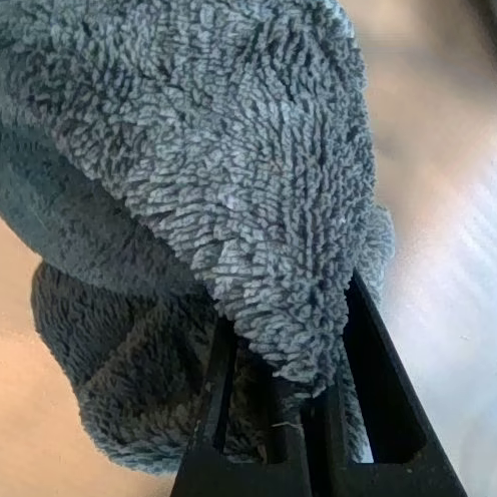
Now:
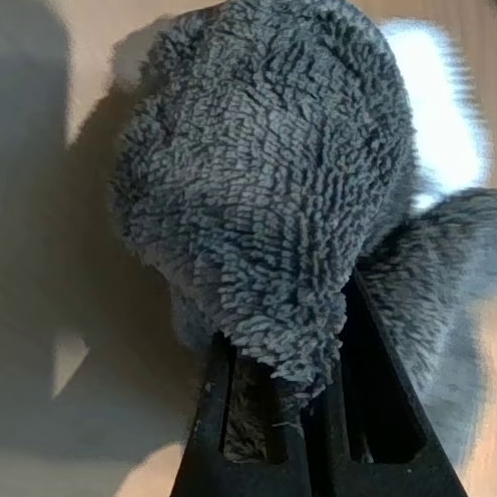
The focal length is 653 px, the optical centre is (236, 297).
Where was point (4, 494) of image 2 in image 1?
out of view
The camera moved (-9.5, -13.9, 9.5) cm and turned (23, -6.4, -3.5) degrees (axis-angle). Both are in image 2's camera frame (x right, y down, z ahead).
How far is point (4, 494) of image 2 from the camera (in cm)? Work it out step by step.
Match in image 1: out of view, so can't triangulate
Depth ≈ 16.1 cm
